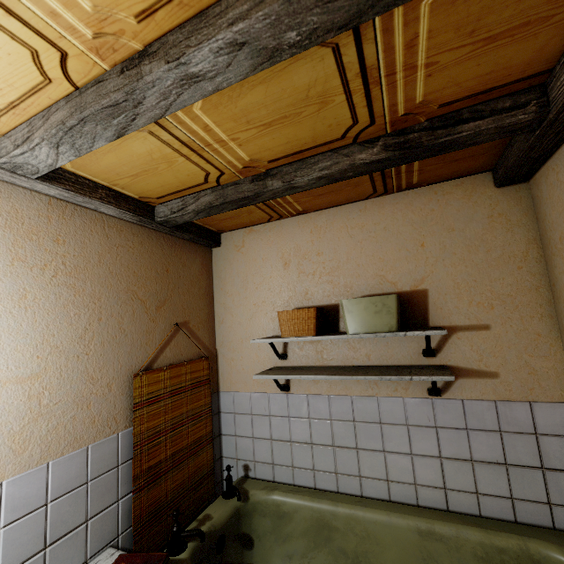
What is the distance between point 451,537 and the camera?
64.9 inches

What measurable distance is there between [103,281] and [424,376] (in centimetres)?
197

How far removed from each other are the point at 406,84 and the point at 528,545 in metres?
2.38

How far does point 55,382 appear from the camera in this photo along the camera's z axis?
142 cm

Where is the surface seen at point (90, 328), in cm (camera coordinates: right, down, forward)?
(-109, 26, 161)

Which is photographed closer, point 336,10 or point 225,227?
point 336,10

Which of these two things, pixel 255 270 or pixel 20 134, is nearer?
pixel 20 134

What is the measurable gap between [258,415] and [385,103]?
2.31m

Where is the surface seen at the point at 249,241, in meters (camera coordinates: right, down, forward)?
(-0.29, -0.37, 2.58)

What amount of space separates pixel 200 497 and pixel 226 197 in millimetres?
2235

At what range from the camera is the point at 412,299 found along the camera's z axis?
1.99 m

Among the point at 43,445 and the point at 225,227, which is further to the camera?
the point at 225,227

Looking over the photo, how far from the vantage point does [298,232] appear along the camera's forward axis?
2389 millimetres

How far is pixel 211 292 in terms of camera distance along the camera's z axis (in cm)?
266

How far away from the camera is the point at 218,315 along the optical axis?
2.63m

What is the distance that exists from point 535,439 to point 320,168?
2.00 metres

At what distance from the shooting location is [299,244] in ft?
7.79

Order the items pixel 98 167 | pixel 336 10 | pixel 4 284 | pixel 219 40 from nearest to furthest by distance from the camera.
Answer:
pixel 336 10
pixel 219 40
pixel 4 284
pixel 98 167

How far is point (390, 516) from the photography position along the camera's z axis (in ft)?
5.88

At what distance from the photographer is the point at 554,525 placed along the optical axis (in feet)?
5.20

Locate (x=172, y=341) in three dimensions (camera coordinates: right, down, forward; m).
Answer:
(-0.83, 0.45, 2.14)

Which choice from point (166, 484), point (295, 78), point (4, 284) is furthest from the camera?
point (166, 484)

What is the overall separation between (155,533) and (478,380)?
7.43ft
